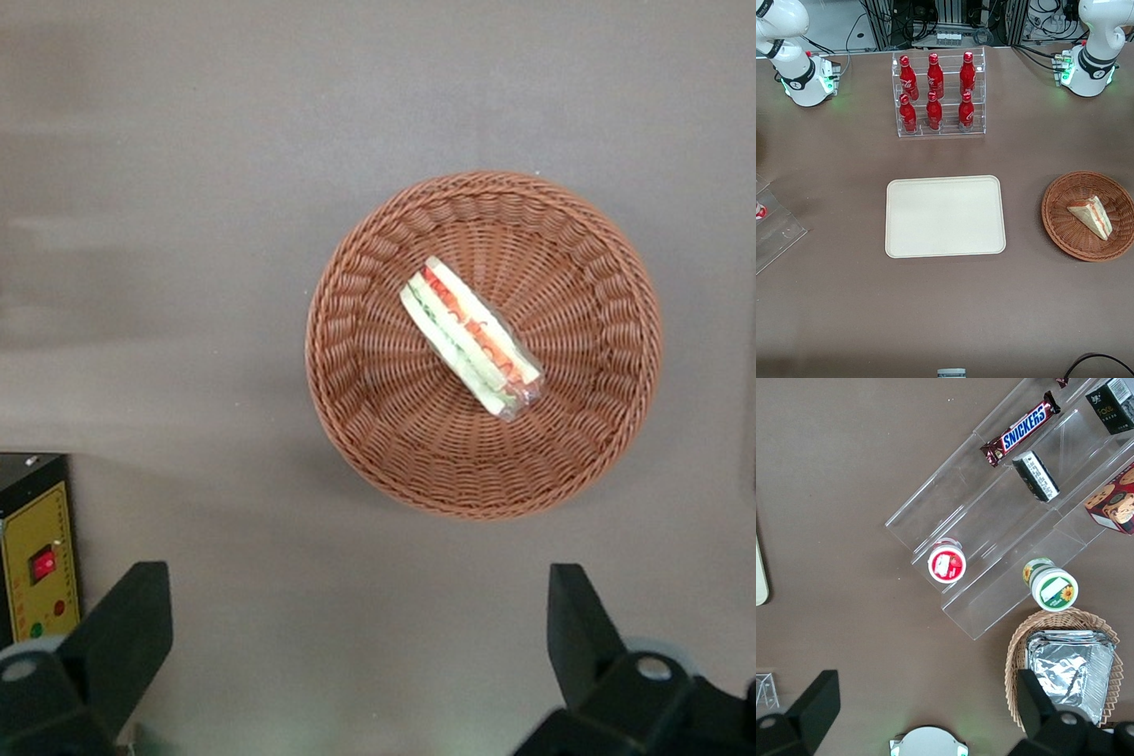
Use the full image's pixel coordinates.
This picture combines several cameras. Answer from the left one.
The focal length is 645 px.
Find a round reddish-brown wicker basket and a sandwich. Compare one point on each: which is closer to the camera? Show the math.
Round reddish-brown wicker basket: at (359, 434), depth ≈ 56.1 cm
Sandwich: at (471, 339), depth ≈ 48.1 cm
Comparison: 48.1 < 56.1
Closer: sandwich
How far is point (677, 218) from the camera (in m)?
0.56
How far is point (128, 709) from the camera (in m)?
0.13
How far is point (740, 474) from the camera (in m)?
0.60
